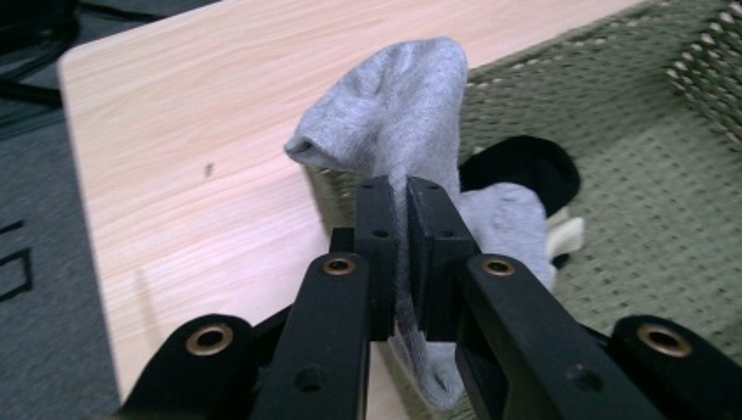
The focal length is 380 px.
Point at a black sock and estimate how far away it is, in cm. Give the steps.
Location: (527, 161)
Edges: (475, 155), (580, 188)
Apparent size = √((580 − 475)² + (188 − 155)²) = 110 px
Actual size ≈ 8.5 cm
Depth = focal length × actual size / apparent size = 380 × 8.5 / 110 = 29.4 cm
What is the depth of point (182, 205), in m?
0.337
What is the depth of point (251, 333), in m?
0.063
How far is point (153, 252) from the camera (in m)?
0.319
